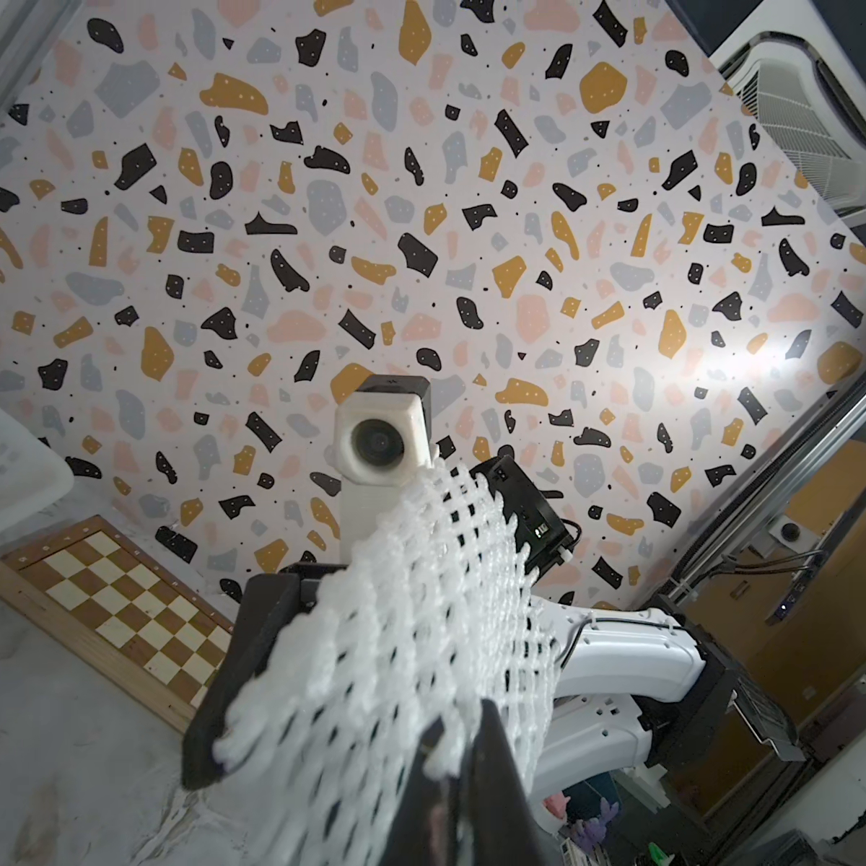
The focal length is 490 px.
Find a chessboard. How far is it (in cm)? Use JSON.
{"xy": [82, 582], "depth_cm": 44.6}
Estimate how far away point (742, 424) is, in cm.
71.2
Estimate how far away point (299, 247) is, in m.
0.621
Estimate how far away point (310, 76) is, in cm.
58.8
